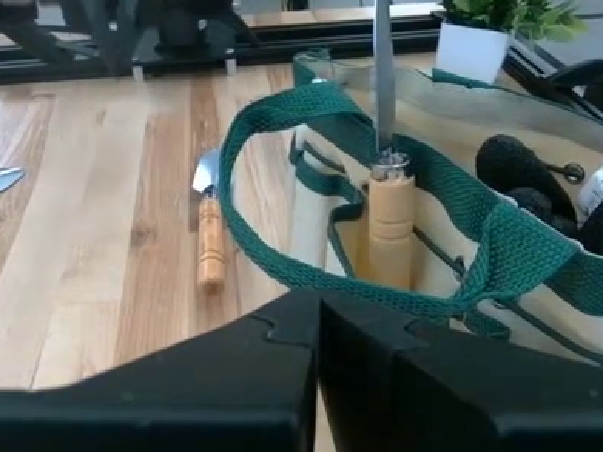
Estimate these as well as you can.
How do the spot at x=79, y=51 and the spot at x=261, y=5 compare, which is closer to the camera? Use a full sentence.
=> Looking at the spot at x=79, y=51 and the spot at x=261, y=5, the camera sits closer to the spot at x=79, y=51.
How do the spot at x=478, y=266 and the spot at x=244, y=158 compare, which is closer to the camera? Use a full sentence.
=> Looking at the spot at x=478, y=266 and the spot at x=244, y=158, the camera sits closer to the spot at x=478, y=266.
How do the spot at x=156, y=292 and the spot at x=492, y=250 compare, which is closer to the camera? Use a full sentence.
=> Looking at the spot at x=156, y=292 and the spot at x=492, y=250, the camera sits closer to the spot at x=492, y=250.
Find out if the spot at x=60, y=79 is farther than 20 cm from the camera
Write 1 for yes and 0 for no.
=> 1
